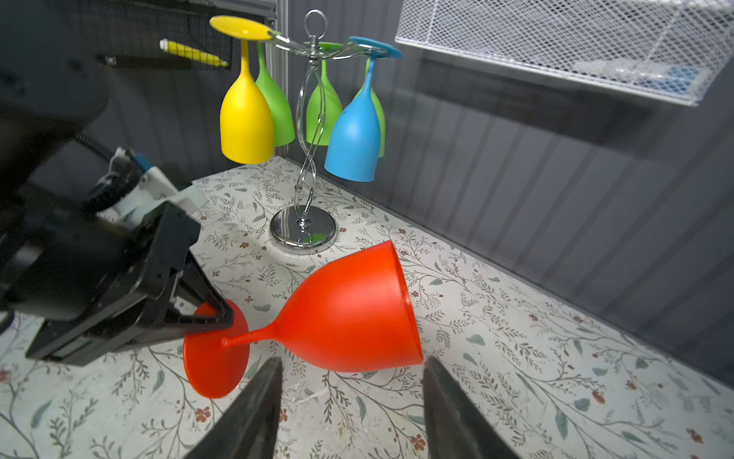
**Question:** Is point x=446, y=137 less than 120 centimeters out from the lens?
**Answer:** Yes

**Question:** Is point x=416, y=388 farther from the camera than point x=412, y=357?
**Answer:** Yes

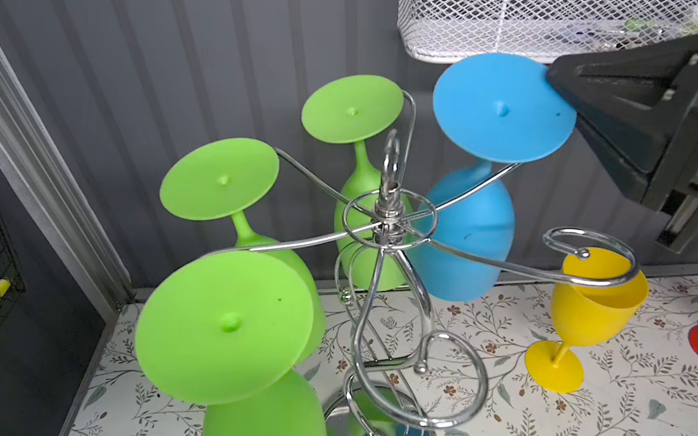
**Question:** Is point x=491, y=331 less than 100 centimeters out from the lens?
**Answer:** Yes

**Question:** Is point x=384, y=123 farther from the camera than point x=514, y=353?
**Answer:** No

